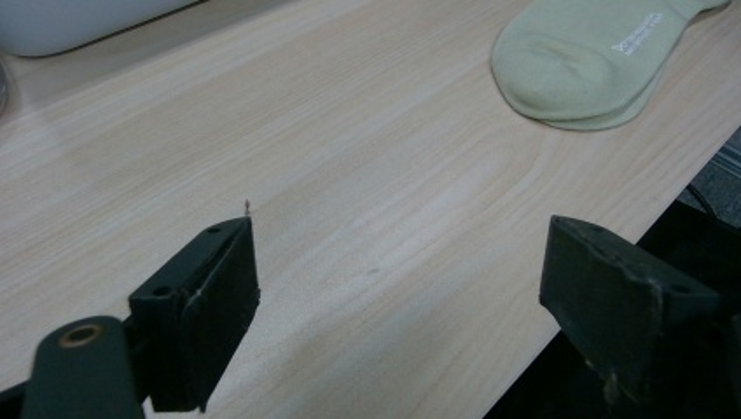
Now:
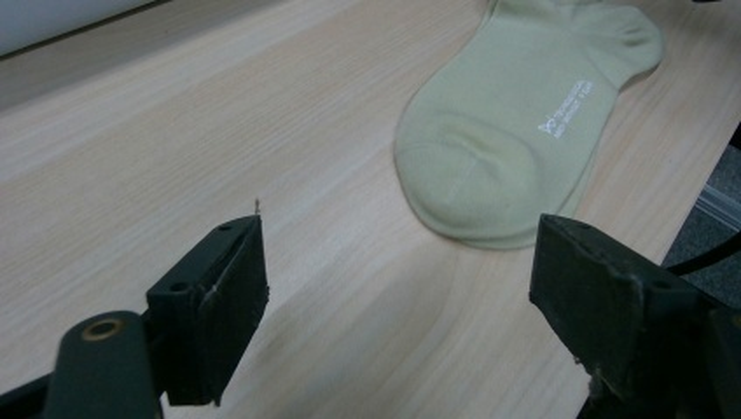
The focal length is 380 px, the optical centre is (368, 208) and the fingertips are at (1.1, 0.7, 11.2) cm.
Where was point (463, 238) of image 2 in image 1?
[548, 119]
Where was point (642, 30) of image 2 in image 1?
out of view
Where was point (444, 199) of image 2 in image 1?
[534, 88]
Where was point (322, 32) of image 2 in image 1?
out of view
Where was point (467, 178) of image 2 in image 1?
[553, 73]
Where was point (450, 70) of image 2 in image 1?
[535, 5]
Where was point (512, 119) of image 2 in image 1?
[589, 40]
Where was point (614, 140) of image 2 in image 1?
[682, 58]
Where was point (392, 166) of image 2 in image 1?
[488, 74]
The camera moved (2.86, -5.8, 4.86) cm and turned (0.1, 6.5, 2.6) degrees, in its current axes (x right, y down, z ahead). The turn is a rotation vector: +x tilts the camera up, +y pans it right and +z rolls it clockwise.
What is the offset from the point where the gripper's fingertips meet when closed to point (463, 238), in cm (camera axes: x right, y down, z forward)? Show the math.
Match in image 1: (548, 119)
Lens distortion: small
Without the rotation = (548, 119) rotated by (-0.1, -6.5, -2.6) degrees = (494, 117)
Shift in y = 117 - 238 = -121 px
Pixels from centre = 117 - 208 = -91 px
Depth = (focal length * move down - pixels from centre * move ahead) / shift = (380 * (-5.8) - (-91) * 4.86) / (-121) = (-2204 - (-442.26)) / (-121) = -1761.74 / (-121) = 14.6 cm
Right of the camera = (x - centre x) * depth / focal length = (463 - 368) * 14.6 / 380 = 3.6 cm
Down from the camera = (y - centre y) * depth / focal length = (238 - 208) * 14.6 / 380 = 1.2 cm
From the fingertips = (right, down, depth) - fingertips = (3.6, 1.2, 14.6) - (1.1, 0.7, 11.2) = (2.5, 0.5, 3.4) cm
Between the fingers? no
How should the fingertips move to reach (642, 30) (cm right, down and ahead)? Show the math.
Match in image 1: out of view, so can't triangulate
Depth by eye ~ 22.0 cm
Right of the camera ~ 16.1 cm
Down from the camera ~ -10.5 cm
From the fingertips = (right, down, depth) - fingertips = (16.1, -10.5, 22.0) - (1.1, 0.7, 11.2) = (15.0, -11.2, 10.8) cm
Between the fingers? no
